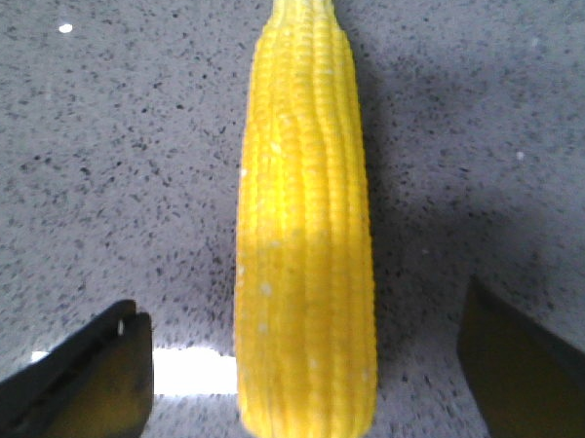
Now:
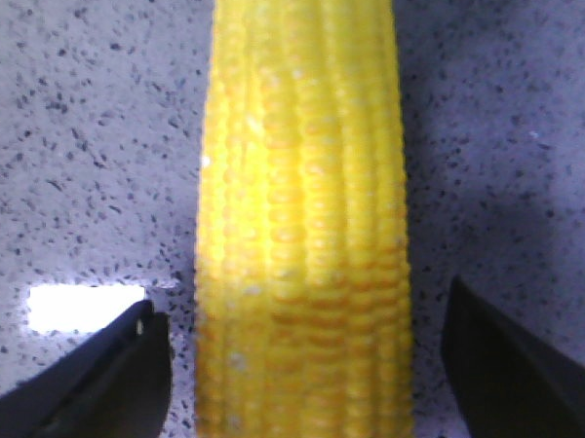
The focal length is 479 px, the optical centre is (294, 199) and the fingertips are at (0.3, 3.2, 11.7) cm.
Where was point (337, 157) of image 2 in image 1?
[324, 164]
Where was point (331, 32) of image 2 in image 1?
[320, 94]
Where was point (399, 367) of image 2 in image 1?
[364, 297]
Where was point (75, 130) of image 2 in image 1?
[151, 161]
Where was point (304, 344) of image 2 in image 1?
[305, 276]
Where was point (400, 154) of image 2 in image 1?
[363, 167]
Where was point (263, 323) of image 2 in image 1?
[281, 265]
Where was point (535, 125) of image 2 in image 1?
[457, 155]
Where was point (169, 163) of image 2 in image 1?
[213, 182]
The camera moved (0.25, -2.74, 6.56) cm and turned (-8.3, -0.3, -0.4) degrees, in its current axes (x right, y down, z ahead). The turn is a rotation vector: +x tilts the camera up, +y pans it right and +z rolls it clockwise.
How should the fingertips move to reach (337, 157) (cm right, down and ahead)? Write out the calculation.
Match in image 1: (324, 164)
Lens distortion: small
Corrected for the turn = (324, 164) rotated by (8.3, 0.3, 0.4) degrees = (328, 93)
Shift in y = 93 - 157 = -64 px
Pixels from centre = 93 - 199 = -106 px
Depth = (focal length · move down - pixels from centre · move ahead) / shift = (479 · (-2.74) - (-106) · 6.56) / (-64) = (-1312.46 - (-695.36)) / (-64) = -617.1 / (-64) = 9.6 cm
Right of the camera = (x - centre x) · depth / focal length = (337 - 294) · 9.6 / 479 = 0.9 cm
Down from the camera = (y - centre y) · depth / focal length = (157 - 199) · 9.6 / 479 = -0.8 cm
Offset = (right, down, depth) - fingertips = (0.9, -0.8, 9.6) - (0.3, 3.2, 11.7) = (0.6, -4.0, -2.1) cm
Is that point where the fingertips would close? no
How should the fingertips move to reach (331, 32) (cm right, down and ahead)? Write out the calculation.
Match in image 1: (320, 94)
Lens distortion: small, but the parallax is too slight for a reliable depth
Estimated depth ≈ 10.2 cm
Right of the camera = (x - centre x) · depth / focal length = (331 - 294) · 10.2 / 479 = 0.8 cm
Down from the camera = (y - centre y) · depth / focal length = (32 - 199) · 10.2 / 479 = -3.6 cm
Offset = (right, down, depth) - fingertips = (0.8, -3.6, 10.2) - (0.3, 3.2, 11.7) = (0.5, -6.8, -1.5) cm
Is that point where the fingertips would close? no
